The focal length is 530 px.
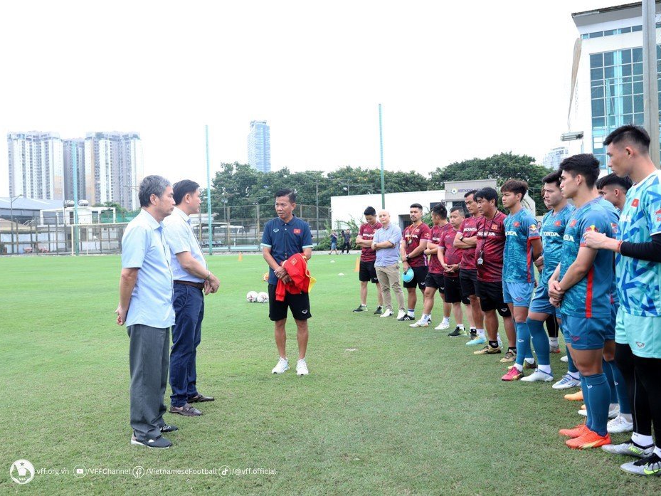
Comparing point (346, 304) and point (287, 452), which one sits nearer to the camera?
point (287, 452)

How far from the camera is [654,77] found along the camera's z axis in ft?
26.2

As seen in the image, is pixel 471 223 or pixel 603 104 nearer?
pixel 471 223

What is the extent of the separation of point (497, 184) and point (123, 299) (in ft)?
134

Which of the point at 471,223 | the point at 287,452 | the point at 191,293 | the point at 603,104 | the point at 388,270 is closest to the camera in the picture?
the point at 287,452

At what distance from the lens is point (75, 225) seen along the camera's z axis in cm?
4755

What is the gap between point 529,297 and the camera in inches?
225

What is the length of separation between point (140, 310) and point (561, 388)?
13.2 ft

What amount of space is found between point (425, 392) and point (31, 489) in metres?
3.35

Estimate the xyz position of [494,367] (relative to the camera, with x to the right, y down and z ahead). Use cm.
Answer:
(190, 139, 617)

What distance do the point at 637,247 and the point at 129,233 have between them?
11.4 feet

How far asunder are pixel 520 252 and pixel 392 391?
208cm

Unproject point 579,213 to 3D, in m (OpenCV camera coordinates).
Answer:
(1.86, -0.26, 3.99)

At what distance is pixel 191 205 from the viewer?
16.9 ft

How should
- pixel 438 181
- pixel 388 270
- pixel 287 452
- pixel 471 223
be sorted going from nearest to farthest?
pixel 287 452, pixel 471 223, pixel 388 270, pixel 438 181

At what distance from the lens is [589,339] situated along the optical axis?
12.5ft

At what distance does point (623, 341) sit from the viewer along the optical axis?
3484 millimetres

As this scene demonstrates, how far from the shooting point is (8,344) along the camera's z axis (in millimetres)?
7872

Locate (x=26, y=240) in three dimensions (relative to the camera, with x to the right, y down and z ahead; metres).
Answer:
(-32.00, -0.83, 55.85)

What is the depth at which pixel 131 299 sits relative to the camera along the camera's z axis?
406 centimetres

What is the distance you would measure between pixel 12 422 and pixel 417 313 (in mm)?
7345

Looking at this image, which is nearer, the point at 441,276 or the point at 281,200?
the point at 281,200

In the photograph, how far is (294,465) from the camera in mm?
3595
